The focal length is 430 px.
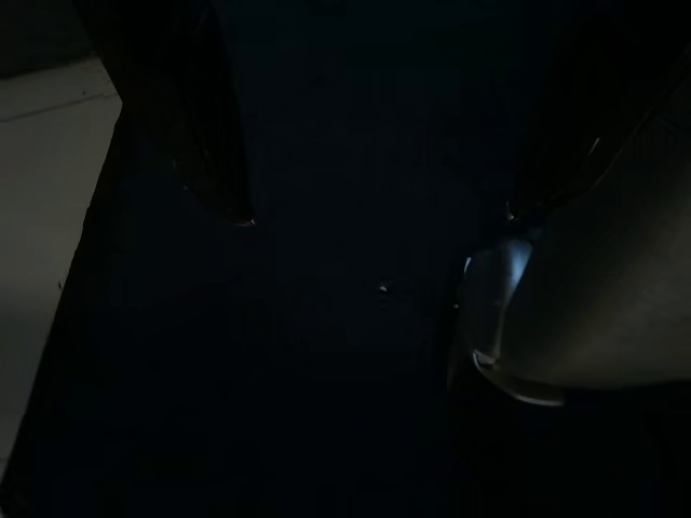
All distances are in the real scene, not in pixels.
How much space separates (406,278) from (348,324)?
104 mm

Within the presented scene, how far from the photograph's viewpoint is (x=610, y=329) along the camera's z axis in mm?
156

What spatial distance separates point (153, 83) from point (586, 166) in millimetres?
79

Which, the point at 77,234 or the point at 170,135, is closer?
the point at 170,135

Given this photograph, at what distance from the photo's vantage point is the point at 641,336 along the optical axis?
0.145 meters

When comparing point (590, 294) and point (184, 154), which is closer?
point (184, 154)

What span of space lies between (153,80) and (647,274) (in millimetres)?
144

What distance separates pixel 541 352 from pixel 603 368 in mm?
25

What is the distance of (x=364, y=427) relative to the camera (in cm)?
57.3

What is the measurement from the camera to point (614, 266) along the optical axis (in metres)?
0.142

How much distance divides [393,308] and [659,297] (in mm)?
472

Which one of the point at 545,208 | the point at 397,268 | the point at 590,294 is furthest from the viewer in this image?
the point at 397,268

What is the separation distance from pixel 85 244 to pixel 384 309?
0.502m

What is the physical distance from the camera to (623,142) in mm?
74

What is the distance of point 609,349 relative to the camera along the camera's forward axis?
0.161 meters

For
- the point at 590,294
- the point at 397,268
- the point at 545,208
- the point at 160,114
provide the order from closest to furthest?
1. the point at 160,114
2. the point at 545,208
3. the point at 590,294
4. the point at 397,268

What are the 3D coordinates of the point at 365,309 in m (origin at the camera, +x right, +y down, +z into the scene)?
(0.027, 0.059, 0.607)

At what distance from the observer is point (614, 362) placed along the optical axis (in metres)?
0.164

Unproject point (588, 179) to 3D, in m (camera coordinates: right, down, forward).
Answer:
(0.048, -0.017, 0.084)

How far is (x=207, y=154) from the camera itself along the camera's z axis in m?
0.079

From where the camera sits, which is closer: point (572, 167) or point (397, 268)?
point (572, 167)

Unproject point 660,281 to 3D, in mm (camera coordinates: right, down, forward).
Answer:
(96, 4, 130)

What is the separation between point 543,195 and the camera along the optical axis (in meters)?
0.094
